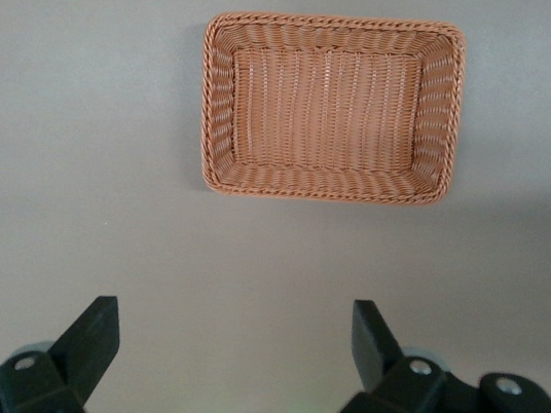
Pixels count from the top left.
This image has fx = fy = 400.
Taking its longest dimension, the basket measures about 34.3 cm.
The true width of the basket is 24.4 cm.
